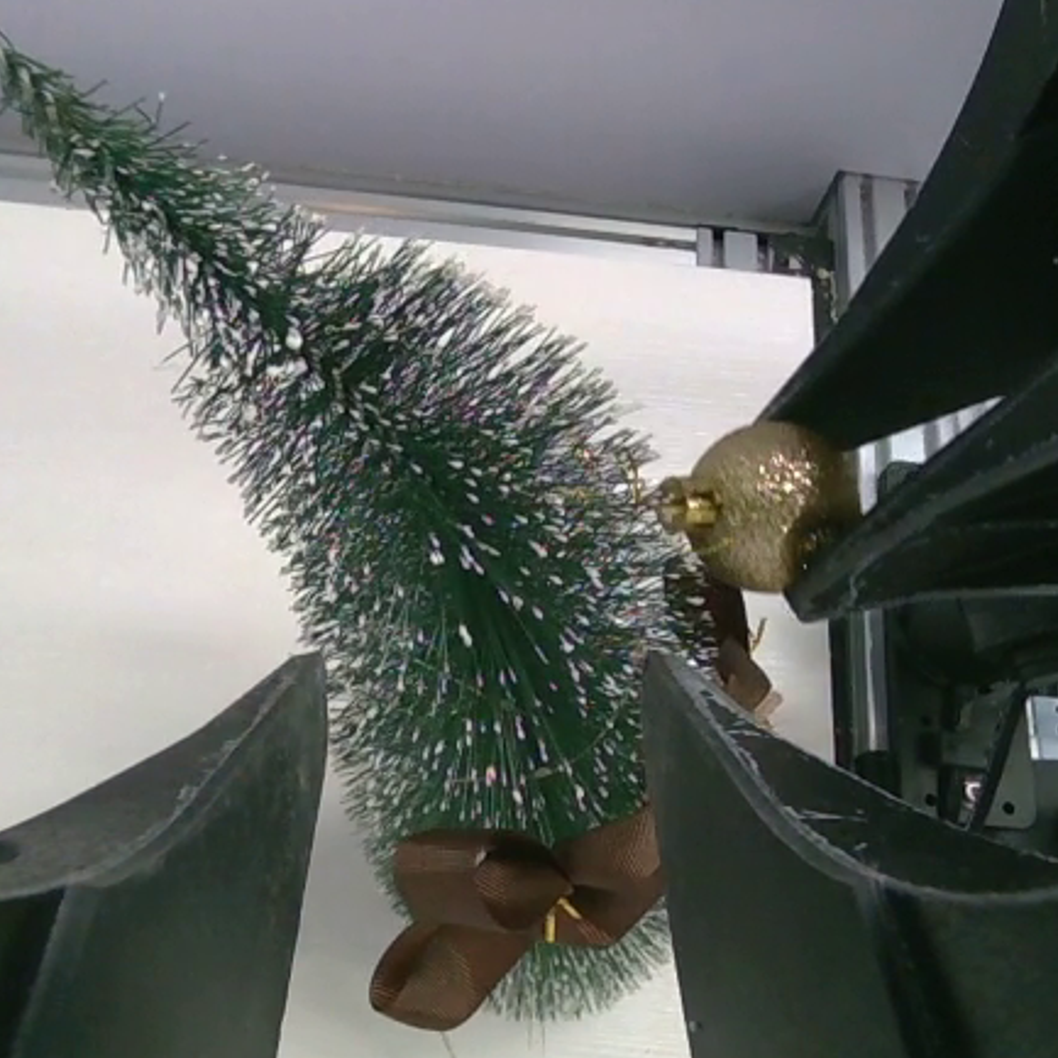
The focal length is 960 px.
### If we cropped this photo down to only its left half, would the gold fluted ornament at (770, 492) still be in it?
no

### If the bow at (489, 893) and the gold fluted ornament swapped places, which way would the bow have to move across the image, left or right?
right

